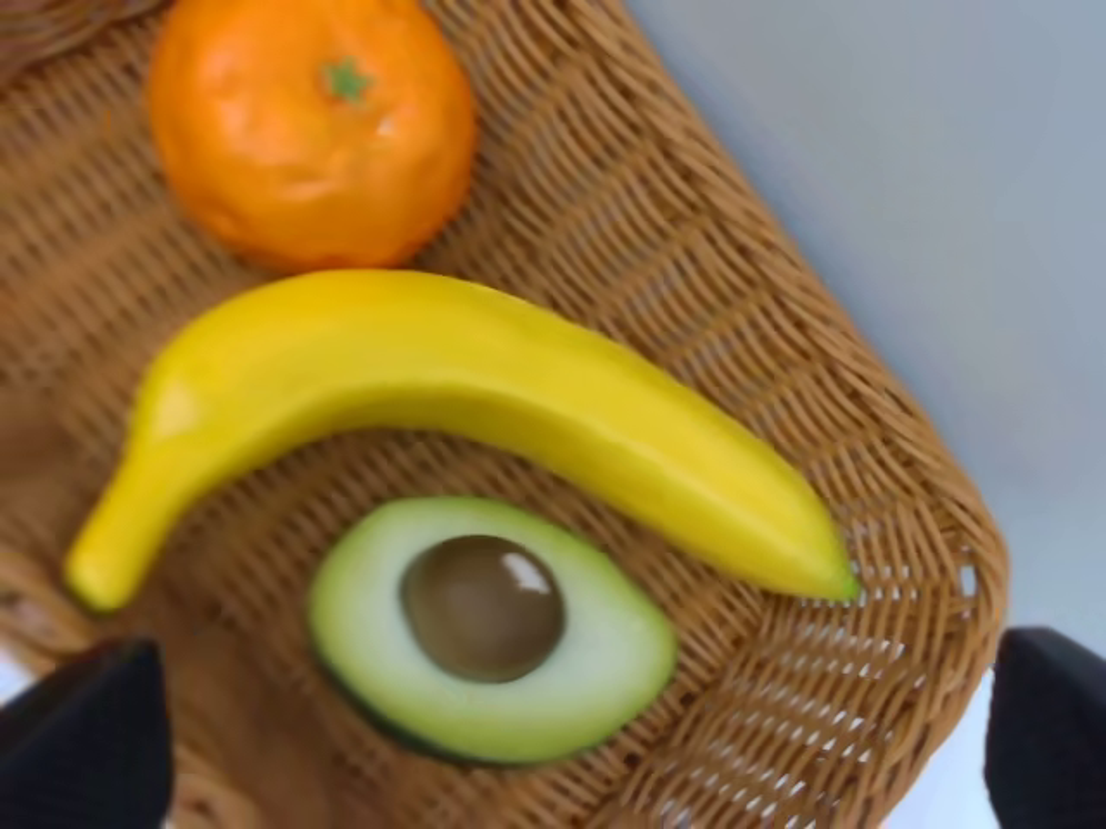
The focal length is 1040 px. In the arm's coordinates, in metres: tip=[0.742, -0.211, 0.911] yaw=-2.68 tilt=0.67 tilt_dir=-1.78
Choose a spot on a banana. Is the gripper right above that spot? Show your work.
Banana: at (465, 406)
Where the gripper would land: (273, 610)
Error right in the image ≈ 0.033 m
Error up in the image ≈ 0.050 m
Image right, in the arm's axes = (cos(yaw), sin(yaw)) = (cos(-2.68), sin(-2.68)) = (-0.895, -0.445)
Image up, in the arm's axes = (-sin(yaw), cos(yaw)) = (0.445, -0.895)
Move = error right · image right + error up · image up = 0.033 · (-0.895, -0.445) + 0.050 · (0.445, -0.895) = (-0.007, -0.059) m
New position = tip + move = (0.742, -0.211) + (-0.007, -0.059) = (0.735, -0.270) m
Distance to move = √((-0.007)² + (-0.059)²) = 0.059 m
Lined up (within 0.02 m)? 0.059 ≥ 0.02, so no
